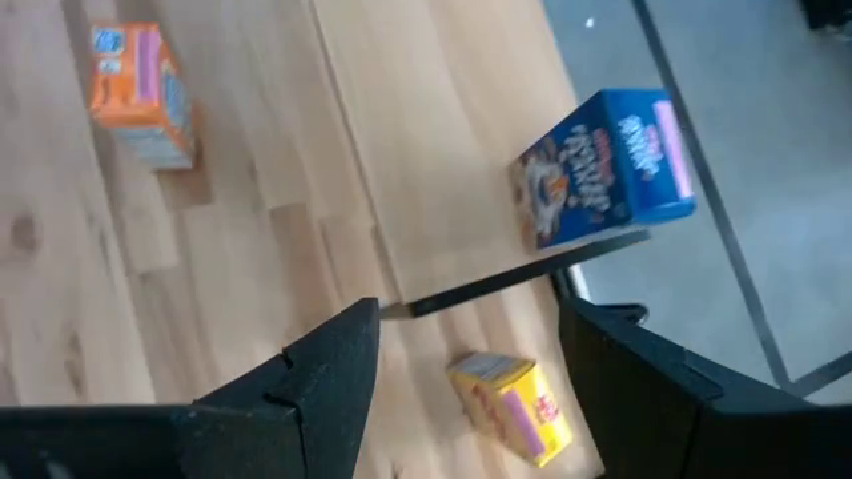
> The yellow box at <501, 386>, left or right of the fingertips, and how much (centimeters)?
4.2cm to the right
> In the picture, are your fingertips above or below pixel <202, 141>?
Below
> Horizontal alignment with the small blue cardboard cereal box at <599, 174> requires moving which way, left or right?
Right
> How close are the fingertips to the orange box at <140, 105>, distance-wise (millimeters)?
Roughly 309mm
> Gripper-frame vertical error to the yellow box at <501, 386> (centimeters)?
16.9cm down
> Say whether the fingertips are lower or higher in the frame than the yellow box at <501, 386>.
Higher
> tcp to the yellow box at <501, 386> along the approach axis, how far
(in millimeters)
Roughly 179mm
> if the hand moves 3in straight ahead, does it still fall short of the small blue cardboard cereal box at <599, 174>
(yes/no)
Yes
